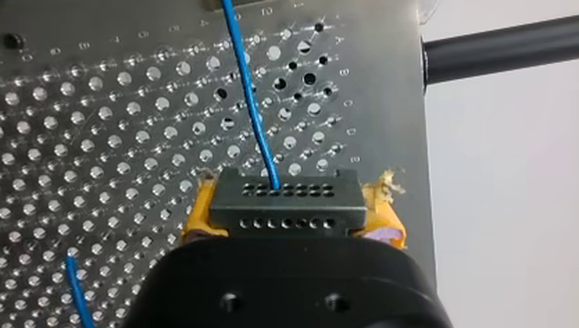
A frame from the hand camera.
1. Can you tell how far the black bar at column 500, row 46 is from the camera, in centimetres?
30.0 cm
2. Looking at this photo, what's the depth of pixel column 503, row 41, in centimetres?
30.0 cm
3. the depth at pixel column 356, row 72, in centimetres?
29.3 cm
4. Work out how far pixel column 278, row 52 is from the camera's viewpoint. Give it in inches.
11.0 in
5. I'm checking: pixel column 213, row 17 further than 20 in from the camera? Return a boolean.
false
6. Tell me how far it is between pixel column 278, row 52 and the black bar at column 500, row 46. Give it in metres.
0.159 m
